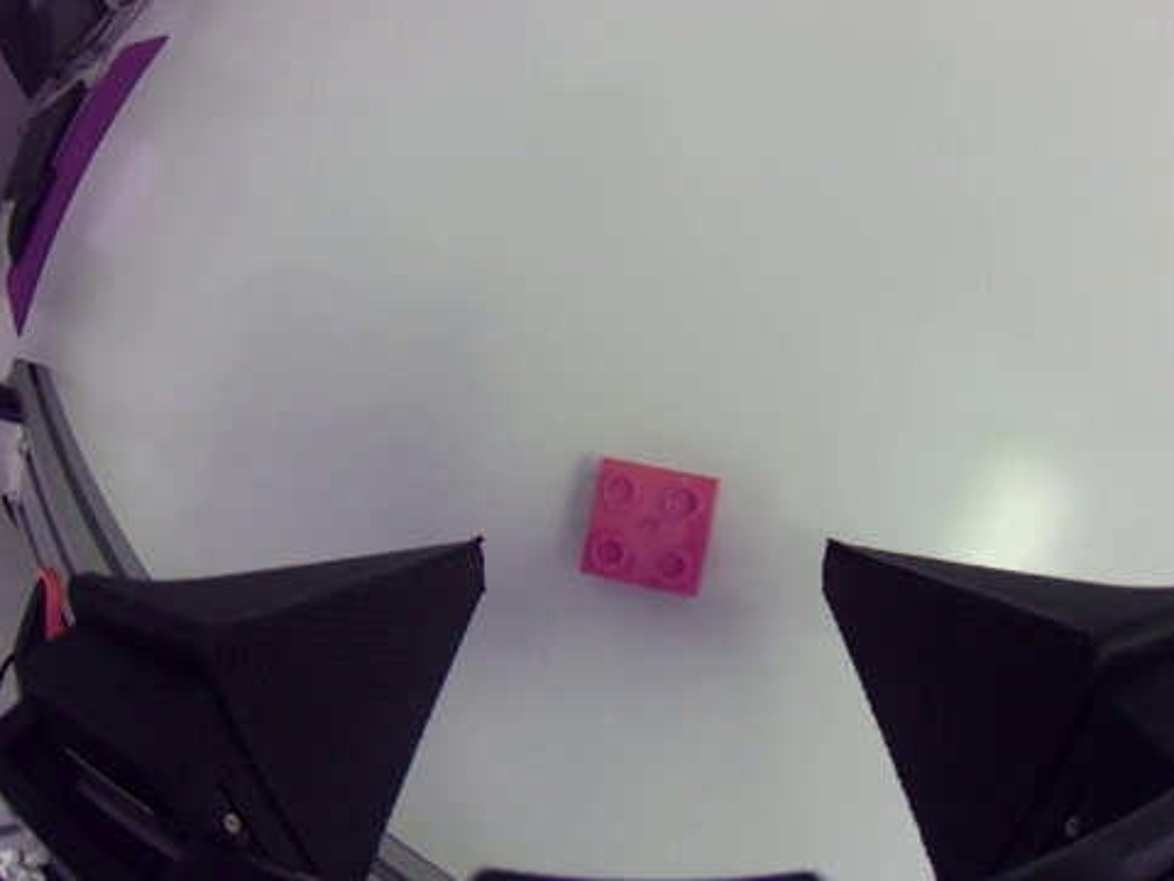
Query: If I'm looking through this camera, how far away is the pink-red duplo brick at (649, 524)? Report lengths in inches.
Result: 5.5 inches.
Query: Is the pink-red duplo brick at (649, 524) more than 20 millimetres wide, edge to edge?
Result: yes
